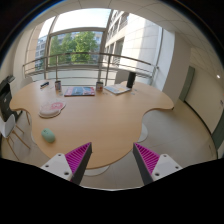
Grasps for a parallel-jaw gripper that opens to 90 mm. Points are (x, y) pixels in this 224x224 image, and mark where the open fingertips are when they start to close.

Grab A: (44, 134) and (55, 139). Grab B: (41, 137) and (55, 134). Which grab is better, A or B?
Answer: B

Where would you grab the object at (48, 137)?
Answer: [[43, 140], [53, 131]]

